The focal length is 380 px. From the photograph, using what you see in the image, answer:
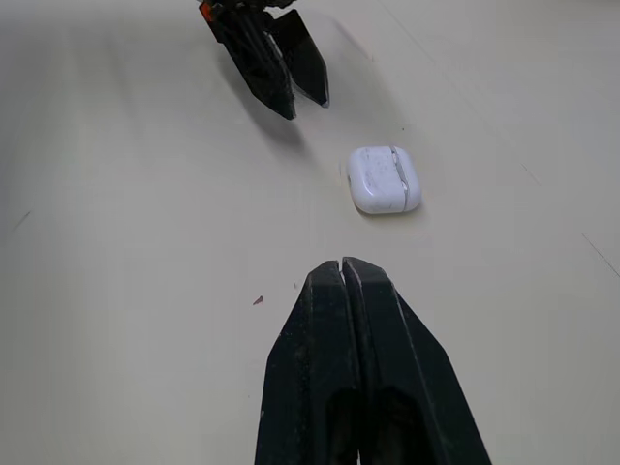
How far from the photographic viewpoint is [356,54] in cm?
37.3

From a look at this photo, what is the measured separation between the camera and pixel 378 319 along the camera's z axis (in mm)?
68

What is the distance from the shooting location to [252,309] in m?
0.215

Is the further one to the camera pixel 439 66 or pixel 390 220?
pixel 439 66

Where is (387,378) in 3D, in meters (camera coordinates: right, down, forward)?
(0.012, 0.023, 0.059)

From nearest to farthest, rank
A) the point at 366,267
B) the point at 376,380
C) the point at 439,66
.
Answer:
the point at 376,380, the point at 366,267, the point at 439,66

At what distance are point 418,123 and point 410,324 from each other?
0.963 feet

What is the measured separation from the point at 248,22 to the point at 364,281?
0.808ft

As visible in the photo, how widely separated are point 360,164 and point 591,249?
185 millimetres

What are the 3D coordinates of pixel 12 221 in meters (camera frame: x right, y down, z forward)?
(-0.185, -0.008, 0.231)

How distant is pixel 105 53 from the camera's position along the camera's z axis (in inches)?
12.66

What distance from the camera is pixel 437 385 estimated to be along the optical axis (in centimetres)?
6.0

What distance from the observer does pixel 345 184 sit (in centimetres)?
27.5

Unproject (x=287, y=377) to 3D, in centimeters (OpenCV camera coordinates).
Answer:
(-0.4, 2.3, 6.2)

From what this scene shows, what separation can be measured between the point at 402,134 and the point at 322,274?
26.2cm

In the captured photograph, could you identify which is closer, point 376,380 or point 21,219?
point 376,380

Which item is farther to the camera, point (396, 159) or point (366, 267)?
point (396, 159)

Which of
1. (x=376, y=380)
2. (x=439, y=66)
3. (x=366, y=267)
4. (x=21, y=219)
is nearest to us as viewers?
(x=376, y=380)

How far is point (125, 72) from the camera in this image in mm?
312

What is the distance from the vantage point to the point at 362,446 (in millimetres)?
64

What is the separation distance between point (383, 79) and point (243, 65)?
0.149 metres

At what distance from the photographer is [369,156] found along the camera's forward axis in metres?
0.265

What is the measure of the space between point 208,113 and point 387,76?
177 millimetres
